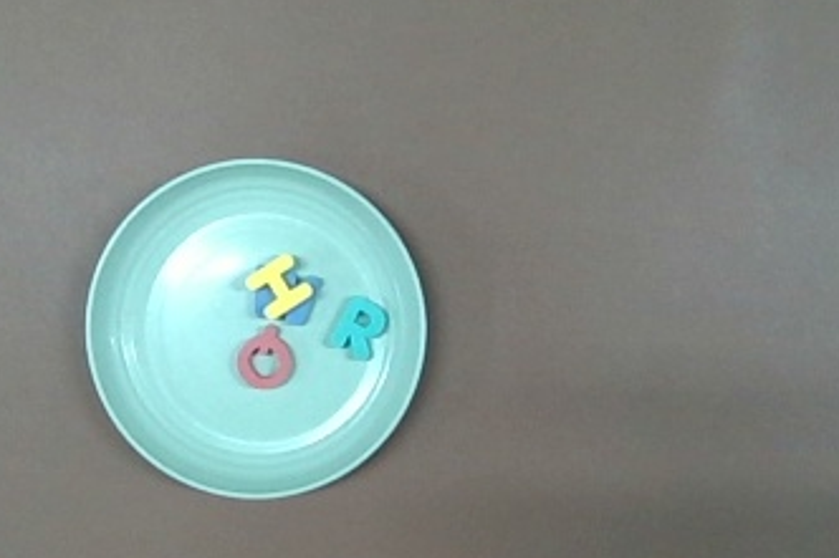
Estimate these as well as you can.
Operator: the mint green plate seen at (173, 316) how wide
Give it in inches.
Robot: It measures about 7.8 in.
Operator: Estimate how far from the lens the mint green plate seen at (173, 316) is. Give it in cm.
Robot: I'd say 59.3 cm.
